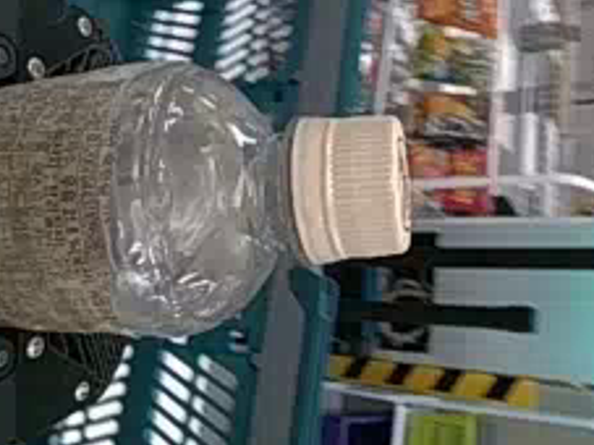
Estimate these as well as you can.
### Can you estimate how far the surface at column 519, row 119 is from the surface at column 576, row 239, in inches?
27.7 inches.

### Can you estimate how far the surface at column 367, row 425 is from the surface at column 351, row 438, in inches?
3.7 inches.

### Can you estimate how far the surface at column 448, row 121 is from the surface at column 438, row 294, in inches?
36.9 inches.

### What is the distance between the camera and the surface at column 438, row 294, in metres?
2.155 metres.

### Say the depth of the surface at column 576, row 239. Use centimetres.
179.5 centimetres.

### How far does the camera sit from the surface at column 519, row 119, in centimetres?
129.4 centimetres.

